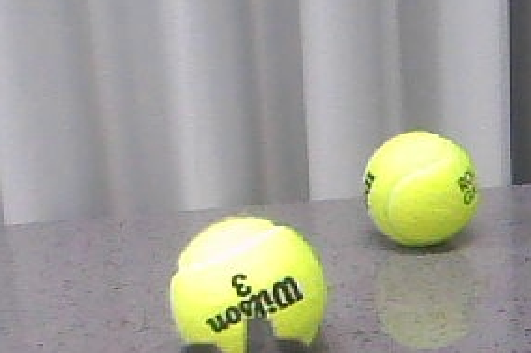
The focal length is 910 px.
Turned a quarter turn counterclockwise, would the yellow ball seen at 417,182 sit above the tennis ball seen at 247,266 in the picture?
yes

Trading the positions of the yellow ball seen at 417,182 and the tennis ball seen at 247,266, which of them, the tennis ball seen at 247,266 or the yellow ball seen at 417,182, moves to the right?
the tennis ball

